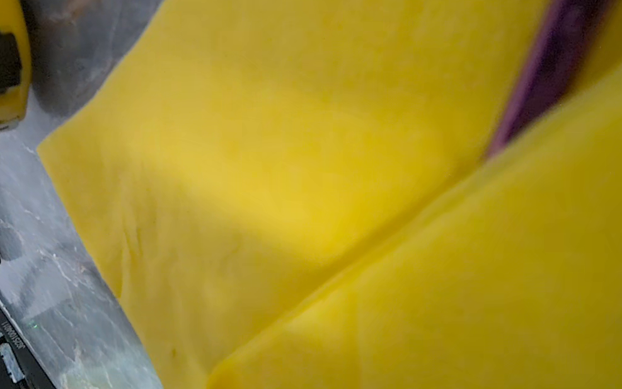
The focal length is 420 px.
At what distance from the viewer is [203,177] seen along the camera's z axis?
0.087 m

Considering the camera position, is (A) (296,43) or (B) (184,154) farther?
(B) (184,154)

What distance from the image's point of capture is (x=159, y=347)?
129mm

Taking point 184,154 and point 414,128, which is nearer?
point 414,128

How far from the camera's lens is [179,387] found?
0.417 feet

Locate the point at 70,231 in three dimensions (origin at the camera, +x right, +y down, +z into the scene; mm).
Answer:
(-98, 14, 157)

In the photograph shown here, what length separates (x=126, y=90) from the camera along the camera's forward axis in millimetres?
98

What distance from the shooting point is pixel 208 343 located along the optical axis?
11.0cm

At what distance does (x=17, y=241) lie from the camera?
22.0 centimetres

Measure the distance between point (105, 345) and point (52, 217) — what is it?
0.194ft

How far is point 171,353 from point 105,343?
6.8 centimetres

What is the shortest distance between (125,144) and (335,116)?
2.55 inches

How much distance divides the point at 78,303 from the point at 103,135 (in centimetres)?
10.7

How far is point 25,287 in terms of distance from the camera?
24.7cm

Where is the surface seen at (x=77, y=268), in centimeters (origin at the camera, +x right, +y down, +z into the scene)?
(-10.1, 3.0, 16.5)

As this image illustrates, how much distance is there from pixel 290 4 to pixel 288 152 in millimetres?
21

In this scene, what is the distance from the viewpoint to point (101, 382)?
7.79 inches

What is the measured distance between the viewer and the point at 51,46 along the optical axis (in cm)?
11.7

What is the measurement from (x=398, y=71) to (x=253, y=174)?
0.102 ft

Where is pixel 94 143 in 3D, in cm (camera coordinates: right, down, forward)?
(-6.4, -1.4, 11.5)
